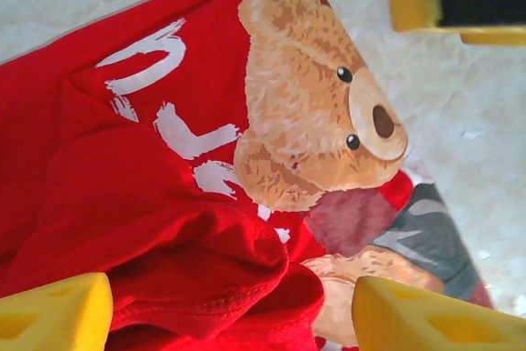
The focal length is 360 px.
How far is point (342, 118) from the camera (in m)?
0.19
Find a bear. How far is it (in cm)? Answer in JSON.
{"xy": [324, 133], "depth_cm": 18.5}
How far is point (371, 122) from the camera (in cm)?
19.2
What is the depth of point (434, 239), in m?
0.19
